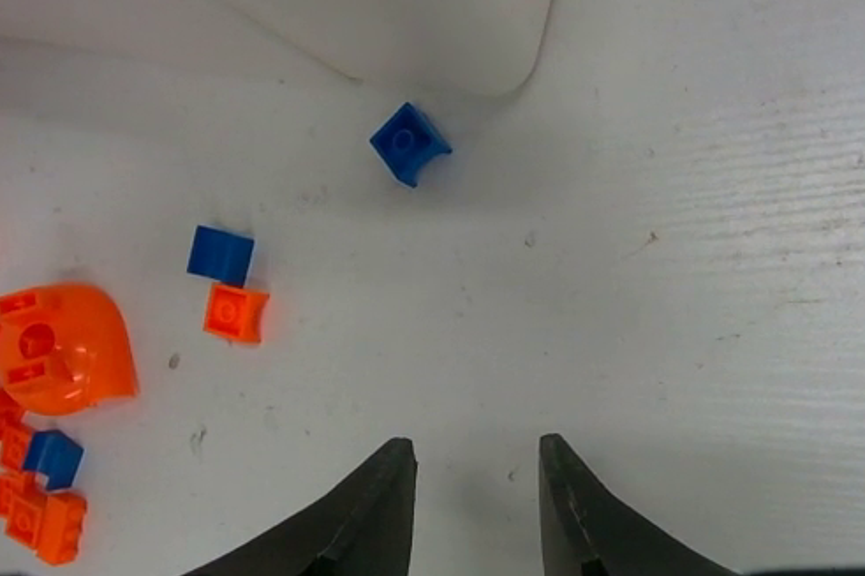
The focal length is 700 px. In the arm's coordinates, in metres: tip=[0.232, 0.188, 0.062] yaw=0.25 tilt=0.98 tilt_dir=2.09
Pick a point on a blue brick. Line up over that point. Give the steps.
Blue brick: pixel (57, 453)
Where the gripper would land: (539, 439)
Offset right in the image ≈ -0.177 m
Offset up in the image ≈ -0.007 m
Image right, in the arm's axes = (cos(yaw), sin(yaw)) = (cos(0.25), sin(0.25)) = (0.969, 0.247)
Image up, in the arm's axes = (-sin(yaw), cos(yaw)) = (-0.247, 0.969)
Move = offset right * image right + offset up * image up = -0.177 * (0.969, 0.247) + (-0.007) * (-0.247, 0.969) = (-0.170, -0.051) m
New position = tip + move = (0.232, 0.188) + (-0.170, -0.051) = (0.062, 0.137) m
Distance to move = sqrt((-0.170)^2 + (-0.051)^2) = 0.177 m
Lined up before the move (within 0.02 m)? 0.177 >= 0.02, so no
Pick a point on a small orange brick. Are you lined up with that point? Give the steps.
Small orange brick: pixel (233, 319)
Where the gripper would land: (539, 439)
Offset right in the image ≈ -0.094 m
Offset up in the image ≈ 0.035 m
Image right, in the arm's axes = (cos(yaw), sin(yaw)) = (cos(0.25), sin(0.25)) = (0.969, 0.247)
Image up, in the arm's axes = (-sin(yaw), cos(yaw)) = (-0.247, 0.969)
Move = offset right * image right + offset up * image up = -0.094 * (0.969, 0.247) + 0.035 * (-0.247, 0.969) = (-0.100, 0.011) m
New position = tip + move = (0.232, 0.188) + (-0.100, 0.011) = (0.132, 0.199) m
Distance to move = sqrt((-0.100)^2 + 0.011^2) = 0.101 m
Lined up (within 0.02 m)? 0.101 >= 0.02, so no
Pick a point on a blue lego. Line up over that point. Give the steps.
Blue lego: pixel (409, 140)
Where the gripper would land: (539, 439)
Offset right in the image ≈ -0.033 m
Offset up in the image ≈ 0.083 m
Image right, in the arm's axes = (cos(yaw), sin(yaw)) = (cos(0.25), sin(0.25)) = (0.969, 0.247)
Image up, in the arm's axes = (-sin(yaw), cos(yaw)) = (-0.247, 0.969)
Move = offset right * image right + offset up * image up = -0.033 * (0.969, 0.247) + 0.083 * (-0.247, 0.969) = (-0.052, 0.072) m
New position = tip + move = (0.232, 0.188) + (-0.052, 0.072) = (0.180, 0.260) m
Distance to move = sqrt((-0.052)^2 + 0.072^2) = 0.089 m
Lined up before the move (within 0.02 m)? 0.089 >= 0.02, so no
